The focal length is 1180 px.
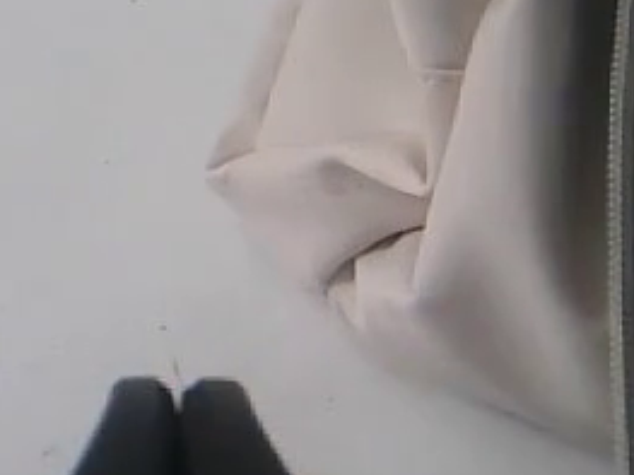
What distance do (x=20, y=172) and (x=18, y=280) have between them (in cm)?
3.9

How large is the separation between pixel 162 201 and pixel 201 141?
0.079 feet

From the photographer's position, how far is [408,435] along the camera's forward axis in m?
0.27

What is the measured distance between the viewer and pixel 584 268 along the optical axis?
0.21 m

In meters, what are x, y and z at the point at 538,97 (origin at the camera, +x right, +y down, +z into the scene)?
(0.038, -0.024, 0.208)

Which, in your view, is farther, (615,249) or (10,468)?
(10,468)

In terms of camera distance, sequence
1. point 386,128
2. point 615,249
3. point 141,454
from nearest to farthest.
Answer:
point 141,454, point 615,249, point 386,128

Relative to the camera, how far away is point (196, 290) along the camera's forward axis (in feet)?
0.97

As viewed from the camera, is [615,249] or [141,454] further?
[615,249]

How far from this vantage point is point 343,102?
27.3 centimetres

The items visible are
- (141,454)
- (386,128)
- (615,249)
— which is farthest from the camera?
(386,128)

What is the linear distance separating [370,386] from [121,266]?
0.233 feet

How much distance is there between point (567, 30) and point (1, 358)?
15.5 cm

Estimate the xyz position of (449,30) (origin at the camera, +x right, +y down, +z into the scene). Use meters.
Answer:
(0.024, -0.038, 0.217)

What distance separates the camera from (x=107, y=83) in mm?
346

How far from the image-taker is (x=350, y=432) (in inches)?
10.60

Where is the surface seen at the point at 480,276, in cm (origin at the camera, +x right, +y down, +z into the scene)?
(2.9, 0.7, 21.7)

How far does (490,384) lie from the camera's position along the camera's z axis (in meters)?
0.24

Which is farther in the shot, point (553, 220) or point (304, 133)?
point (304, 133)

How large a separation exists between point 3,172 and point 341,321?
0.11 metres

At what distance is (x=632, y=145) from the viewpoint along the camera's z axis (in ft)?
0.64

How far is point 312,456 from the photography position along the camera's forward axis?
266 millimetres

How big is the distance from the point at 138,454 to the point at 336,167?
0.16m
